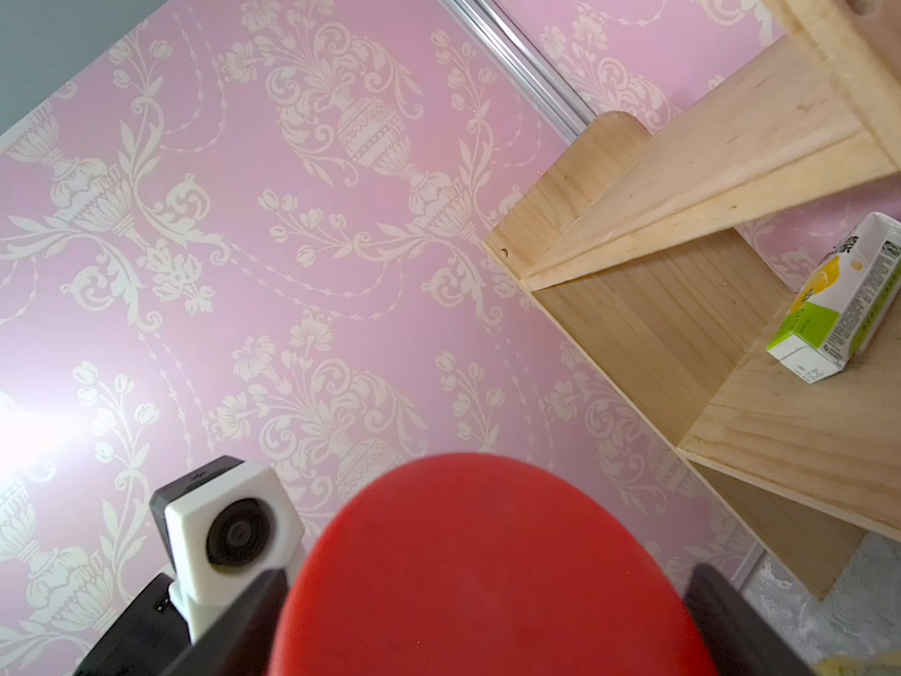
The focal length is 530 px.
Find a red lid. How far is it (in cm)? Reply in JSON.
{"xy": [491, 641], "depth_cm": 6.7}
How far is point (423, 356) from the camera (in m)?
0.657
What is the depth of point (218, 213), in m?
0.622
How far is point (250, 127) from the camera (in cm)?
63.8
